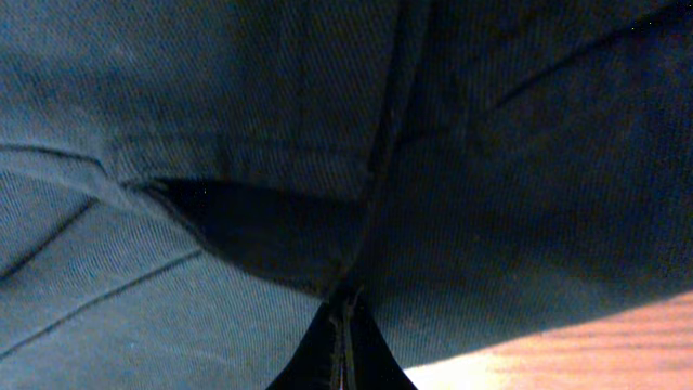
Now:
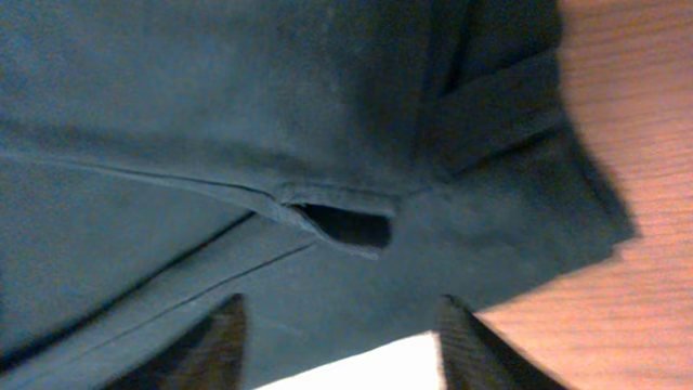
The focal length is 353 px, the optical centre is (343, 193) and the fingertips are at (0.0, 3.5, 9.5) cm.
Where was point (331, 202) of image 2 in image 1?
[224, 171]
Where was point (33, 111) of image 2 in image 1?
out of view
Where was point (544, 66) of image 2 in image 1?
out of view
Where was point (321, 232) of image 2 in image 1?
[201, 240]
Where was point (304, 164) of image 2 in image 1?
[154, 92]
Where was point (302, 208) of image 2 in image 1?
[163, 192]
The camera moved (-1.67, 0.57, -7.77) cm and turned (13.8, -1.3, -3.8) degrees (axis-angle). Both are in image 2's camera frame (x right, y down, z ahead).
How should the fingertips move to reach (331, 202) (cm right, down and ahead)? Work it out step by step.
Same point in image 1: (224, 171)
Lens distortion: small
Corrected for the turn = (224, 171) rotated by (-13.8, 1.3, 3.8) degrees = (230, 249)
Disparity in x = 230 - 331 = -101 px
Pixels from centre = 230 - 343 = -113 px
Depth = (focal length * move right - pixels from centre * move ahead) / disparity = (353 * (-1.67) - (-113) * (-7.77)) / (-101) = (-589.51 - 878.01) / (-101) = -1467.52 / (-101) = 14.5 cm
Right of the camera = (x - centre x) * depth / focal length = (331 - 343) * 14.5 / 353 = -0.5 cm
Down from the camera = (y - centre y) * depth / focal length = (202 - 193) * 14.5 / 353 = 0.4 cm
From the fingertips = (right, down, depth) - fingertips = (-0.5, 0.4, 14.5) - (0.0, 3.5, 9.5) = (-0.5, -3.1, 5.0) cm
Would closing now pinch that exact spot? no
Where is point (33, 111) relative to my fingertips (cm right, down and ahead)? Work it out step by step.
Same point in image 1: out of view, so can't triangulate
Depth ≈ 16.2 cm
Right of the camera ≈ -14.4 cm
Down from the camera ≈ -3.8 cm
From the fingertips = (right, down, depth) - fingertips = (-14.4, -3.8, 16.2) - (0.0, 3.5, 9.5) = (-14.4, -7.3, 6.7) cm
Would closing now pinch that exact spot? no
